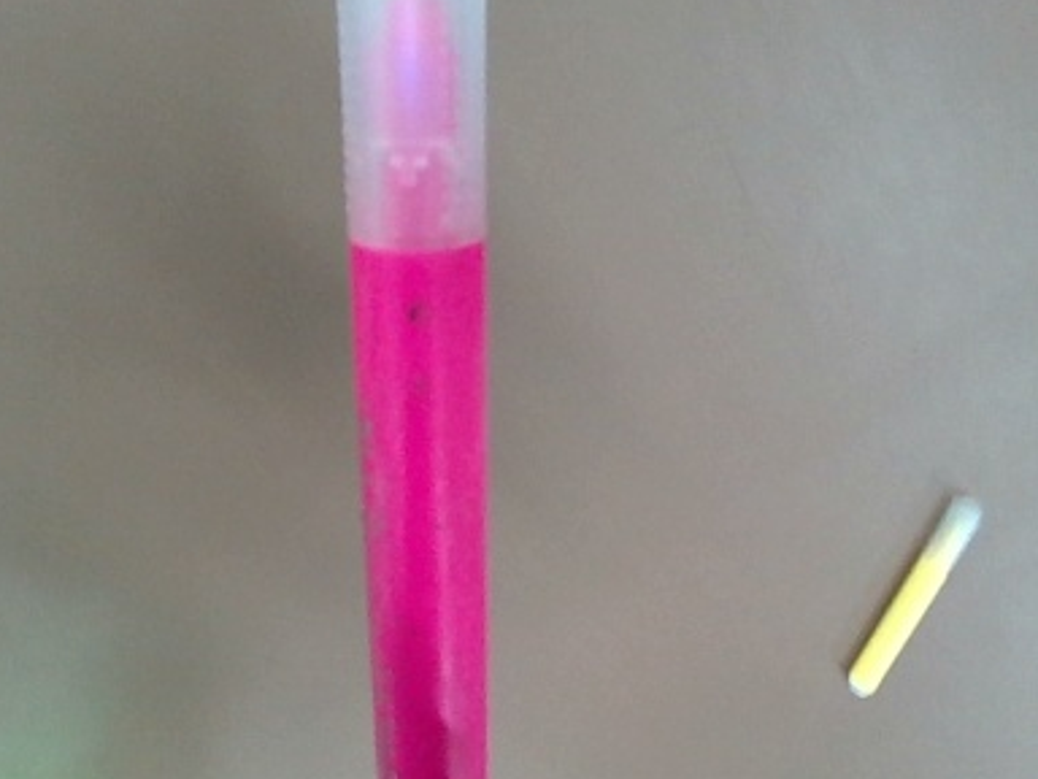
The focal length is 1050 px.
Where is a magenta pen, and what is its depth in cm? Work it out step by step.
Pixel: (425, 515)
Edge pixels: (355, 393), (487, 393)
Apparent size = 487 - 355 = 132 px
Real size ≈ 1.4 cm
Distance = focal length · real size / apparent size = 1050 · 1.4 / 132 = 11.1 cm
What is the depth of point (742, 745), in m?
0.615
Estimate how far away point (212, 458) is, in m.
0.419
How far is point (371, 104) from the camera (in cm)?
9.8
